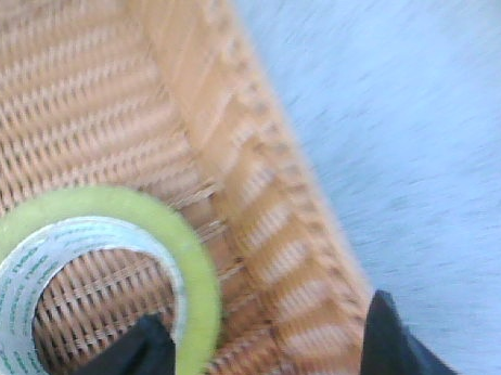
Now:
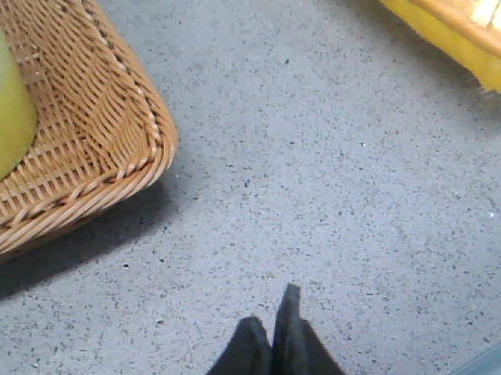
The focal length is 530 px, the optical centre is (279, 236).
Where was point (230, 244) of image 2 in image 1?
out of view
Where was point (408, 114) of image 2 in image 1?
out of view
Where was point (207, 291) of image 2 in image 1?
out of view
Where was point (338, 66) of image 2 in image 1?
out of view
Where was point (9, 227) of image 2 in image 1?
out of view
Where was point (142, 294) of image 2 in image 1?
out of view
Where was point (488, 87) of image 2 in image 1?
out of view
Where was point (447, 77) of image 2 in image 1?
out of view
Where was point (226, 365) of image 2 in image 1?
on the gripper
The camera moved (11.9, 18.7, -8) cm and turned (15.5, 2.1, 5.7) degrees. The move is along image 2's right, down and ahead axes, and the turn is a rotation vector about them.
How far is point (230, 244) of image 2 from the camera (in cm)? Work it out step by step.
Match in image 1: out of view, so can't triangulate
Depth ≈ 31.4 cm
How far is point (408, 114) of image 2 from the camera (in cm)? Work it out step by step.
Match in image 1: out of view, so can't triangulate
Depth ≈ 37.6 cm
